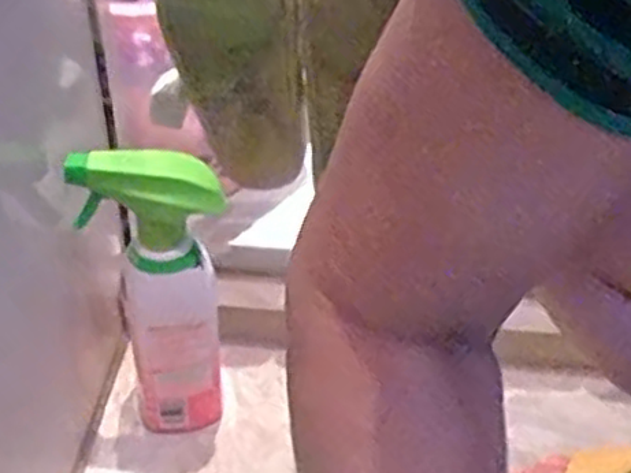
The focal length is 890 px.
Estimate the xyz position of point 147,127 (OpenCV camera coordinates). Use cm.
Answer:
(-13.8, -8.9, 72.2)

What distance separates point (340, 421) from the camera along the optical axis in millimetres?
304

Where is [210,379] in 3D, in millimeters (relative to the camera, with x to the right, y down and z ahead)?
(-75, 102, 629)

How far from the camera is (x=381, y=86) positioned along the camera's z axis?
0.26m

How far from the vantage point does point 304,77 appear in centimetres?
60.8

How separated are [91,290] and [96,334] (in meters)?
0.04

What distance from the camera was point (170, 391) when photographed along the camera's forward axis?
24.28 inches

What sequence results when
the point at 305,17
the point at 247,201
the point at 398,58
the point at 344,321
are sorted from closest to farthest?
the point at 398,58 → the point at 344,321 → the point at 305,17 → the point at 247,201

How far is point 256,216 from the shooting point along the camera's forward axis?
0.82 m

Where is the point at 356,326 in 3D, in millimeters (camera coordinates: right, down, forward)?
(14, 30, 296)

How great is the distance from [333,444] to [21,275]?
393mm

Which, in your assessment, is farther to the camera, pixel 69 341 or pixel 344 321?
pixel 69 341

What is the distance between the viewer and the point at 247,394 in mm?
674

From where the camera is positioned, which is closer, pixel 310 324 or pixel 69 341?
pixel 310 324

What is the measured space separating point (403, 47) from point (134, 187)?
0.30 m

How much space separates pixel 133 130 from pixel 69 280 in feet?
0.44

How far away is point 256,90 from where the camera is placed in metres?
0.62

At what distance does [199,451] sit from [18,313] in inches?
6.54

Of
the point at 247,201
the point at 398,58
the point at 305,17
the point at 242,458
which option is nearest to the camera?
the point at 398,58

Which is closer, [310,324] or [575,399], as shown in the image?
[310,324]

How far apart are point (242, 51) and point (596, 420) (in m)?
0.38

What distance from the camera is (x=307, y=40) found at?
1.904ft

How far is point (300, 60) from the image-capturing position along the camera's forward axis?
59.3 centimetres
